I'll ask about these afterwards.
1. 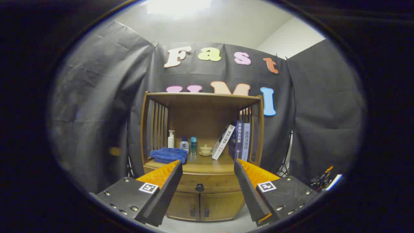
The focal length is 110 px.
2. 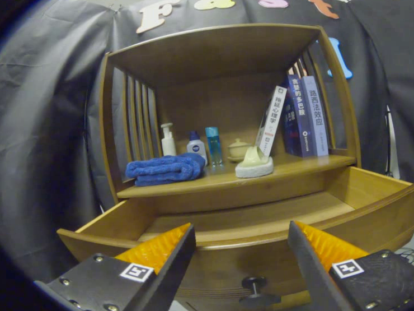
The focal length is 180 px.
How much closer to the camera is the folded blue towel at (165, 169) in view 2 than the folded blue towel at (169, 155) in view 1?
7.1 cm.
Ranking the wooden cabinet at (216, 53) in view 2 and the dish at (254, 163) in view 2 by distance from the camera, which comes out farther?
The wooden cabinet.
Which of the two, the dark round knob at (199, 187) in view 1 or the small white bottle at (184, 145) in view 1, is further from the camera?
The small white bottle.
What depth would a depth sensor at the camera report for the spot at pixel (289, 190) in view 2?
42.1 cm.
